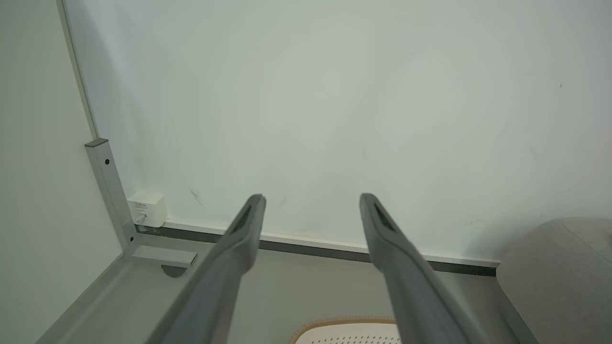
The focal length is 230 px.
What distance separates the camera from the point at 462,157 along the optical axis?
23.29 inches

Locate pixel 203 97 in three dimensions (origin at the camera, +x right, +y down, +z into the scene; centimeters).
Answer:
(-24.6, -20.7, 56.2)

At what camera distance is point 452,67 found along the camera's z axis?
1.634ft

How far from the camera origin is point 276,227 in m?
0.735

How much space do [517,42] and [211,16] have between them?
64.7 cm

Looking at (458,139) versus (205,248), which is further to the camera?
(205,248)

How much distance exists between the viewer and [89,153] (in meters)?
0.466

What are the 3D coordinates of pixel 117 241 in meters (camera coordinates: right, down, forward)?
(-0.474, 0.148, 0.576)

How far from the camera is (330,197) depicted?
2.203ft

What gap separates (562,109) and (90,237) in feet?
3.680

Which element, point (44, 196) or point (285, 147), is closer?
point (44, 196)

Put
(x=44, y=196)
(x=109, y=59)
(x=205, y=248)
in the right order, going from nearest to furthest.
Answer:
1. (x=44, y=196)
2. (x=109, y=59)
3. (x=205, y=248)

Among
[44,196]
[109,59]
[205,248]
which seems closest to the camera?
[44,196]

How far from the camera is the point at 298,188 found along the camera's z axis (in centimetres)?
66.4

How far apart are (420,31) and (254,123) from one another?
0.416 metres

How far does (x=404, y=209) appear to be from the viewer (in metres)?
0.676

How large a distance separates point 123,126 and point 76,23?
24.7 cm

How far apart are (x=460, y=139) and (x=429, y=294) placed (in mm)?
635

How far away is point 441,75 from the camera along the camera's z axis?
50.7 cm

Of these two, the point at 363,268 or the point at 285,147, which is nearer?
the point at 285,147

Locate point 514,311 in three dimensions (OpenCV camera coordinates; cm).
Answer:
(52.5, 32.5, 55.7)

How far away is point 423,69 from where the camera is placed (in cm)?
50.4
